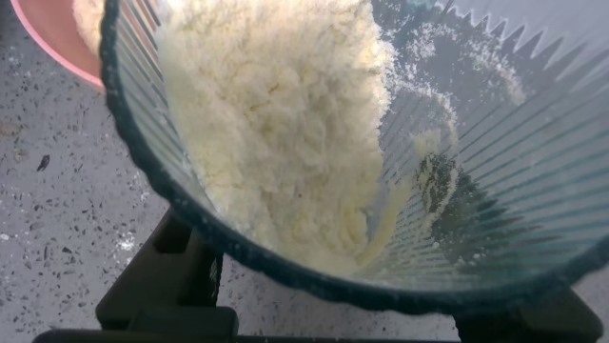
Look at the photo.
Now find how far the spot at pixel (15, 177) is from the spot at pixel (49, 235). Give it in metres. About 0.042 m apart.
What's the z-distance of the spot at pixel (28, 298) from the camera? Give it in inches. About 6.9 in.
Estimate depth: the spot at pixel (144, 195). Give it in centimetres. 20.5 cm from the camera.
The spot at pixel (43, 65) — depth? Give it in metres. 0.209 m.
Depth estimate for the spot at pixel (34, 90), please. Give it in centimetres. It's 20.3 cm away.
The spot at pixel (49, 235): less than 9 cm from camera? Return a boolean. false
